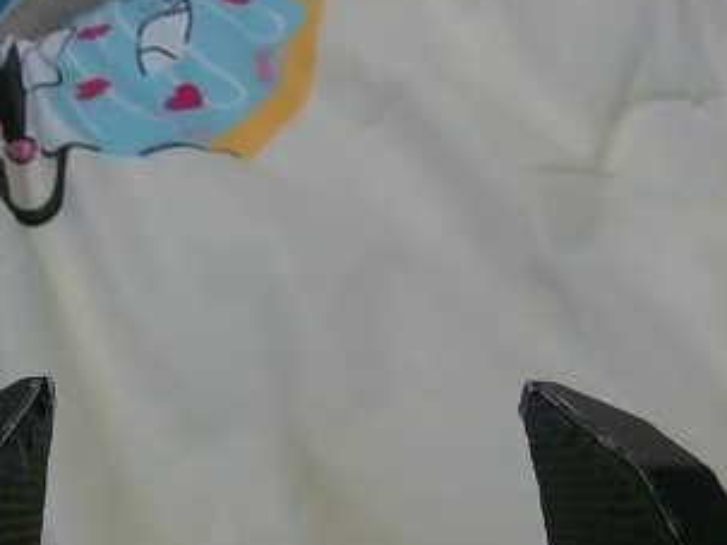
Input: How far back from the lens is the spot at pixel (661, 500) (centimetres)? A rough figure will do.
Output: The spot at pixel (661, 500) is at a depth of 9 cm.
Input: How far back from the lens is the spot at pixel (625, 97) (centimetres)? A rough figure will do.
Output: The spot at pixel (625, 97) is at a depth of 30 cm.
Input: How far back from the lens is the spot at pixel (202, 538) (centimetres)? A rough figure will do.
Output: The spot at pixel (202, 538) is at a depth of 21 cm.
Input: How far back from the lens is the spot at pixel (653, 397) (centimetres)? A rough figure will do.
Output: The spot at pixel (653, 397) is at a depth of 23 cm.
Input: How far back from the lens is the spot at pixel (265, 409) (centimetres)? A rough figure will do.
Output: The spot at pixel (265, 409) is at a depth of 23 cm.
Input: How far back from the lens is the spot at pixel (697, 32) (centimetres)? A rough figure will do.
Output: The spot at pixel (697, 32) is at a depth of 32 cm.
